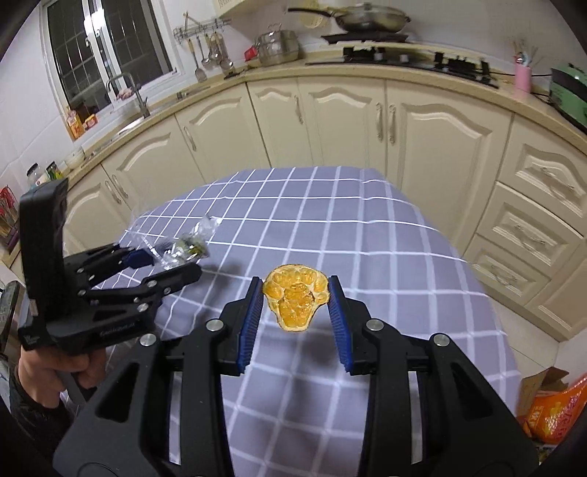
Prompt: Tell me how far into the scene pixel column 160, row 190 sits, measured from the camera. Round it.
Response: ~101 centimetres

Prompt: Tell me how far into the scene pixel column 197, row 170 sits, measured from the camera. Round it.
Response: ~111 centimetres

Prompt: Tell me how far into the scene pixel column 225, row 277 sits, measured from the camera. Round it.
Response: ~22 centimetres

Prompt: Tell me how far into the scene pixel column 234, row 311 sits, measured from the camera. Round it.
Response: ~9 centimetres

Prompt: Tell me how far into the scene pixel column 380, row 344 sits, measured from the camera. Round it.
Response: ~7 centimetres

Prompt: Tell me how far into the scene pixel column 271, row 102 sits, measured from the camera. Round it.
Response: ~103 centimetres

